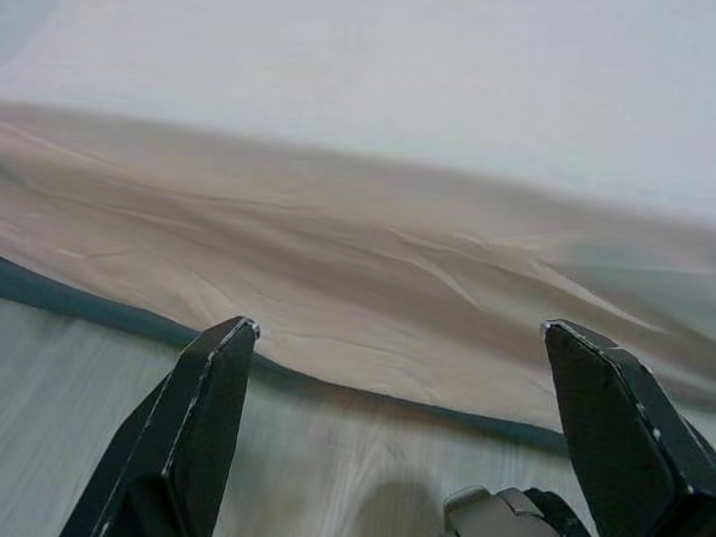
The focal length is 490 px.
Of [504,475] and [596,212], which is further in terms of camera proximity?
[504,475]

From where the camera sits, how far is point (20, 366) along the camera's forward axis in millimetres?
685

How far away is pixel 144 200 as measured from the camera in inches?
11.80

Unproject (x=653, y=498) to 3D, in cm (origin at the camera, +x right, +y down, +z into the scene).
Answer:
(4.2, 3.3, 6.7)

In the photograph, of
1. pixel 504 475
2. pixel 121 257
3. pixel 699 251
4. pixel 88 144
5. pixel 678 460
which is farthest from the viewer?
pixel 504 475

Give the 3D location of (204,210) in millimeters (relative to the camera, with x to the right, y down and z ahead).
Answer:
(-91, -34, 288)

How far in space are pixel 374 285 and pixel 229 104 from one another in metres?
0.131

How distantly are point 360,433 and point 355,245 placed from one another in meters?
0.387

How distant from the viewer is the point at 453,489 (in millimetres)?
552

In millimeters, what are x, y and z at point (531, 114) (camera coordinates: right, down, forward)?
(85, -76, 237)

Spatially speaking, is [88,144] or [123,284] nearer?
[88,144]

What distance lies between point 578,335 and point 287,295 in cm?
26.3

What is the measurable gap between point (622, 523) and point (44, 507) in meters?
0.693

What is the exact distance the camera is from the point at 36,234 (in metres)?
0.383

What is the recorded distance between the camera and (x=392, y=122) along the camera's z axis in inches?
9.67

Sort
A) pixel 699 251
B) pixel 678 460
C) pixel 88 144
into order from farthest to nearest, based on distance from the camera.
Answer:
pixel 88 144 → pixel 699 251 → pixel 678 460

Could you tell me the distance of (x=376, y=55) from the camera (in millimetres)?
273

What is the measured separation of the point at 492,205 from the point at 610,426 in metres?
0.163

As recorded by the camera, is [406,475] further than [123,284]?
Yes

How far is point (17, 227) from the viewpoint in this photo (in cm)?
38.4

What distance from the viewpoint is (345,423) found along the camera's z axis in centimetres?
60.0

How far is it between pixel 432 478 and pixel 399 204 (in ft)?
1.396

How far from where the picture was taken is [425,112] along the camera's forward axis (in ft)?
0.809
